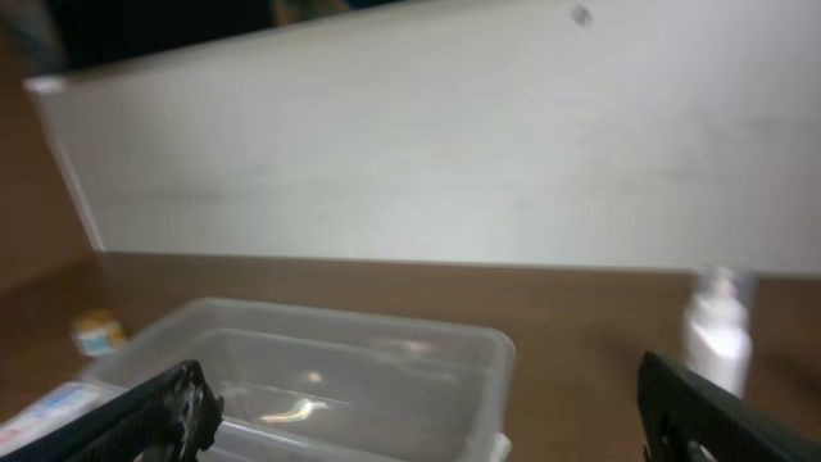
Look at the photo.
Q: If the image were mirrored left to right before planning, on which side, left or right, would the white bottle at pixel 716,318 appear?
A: left
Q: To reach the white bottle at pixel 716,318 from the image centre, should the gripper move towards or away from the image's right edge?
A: towards
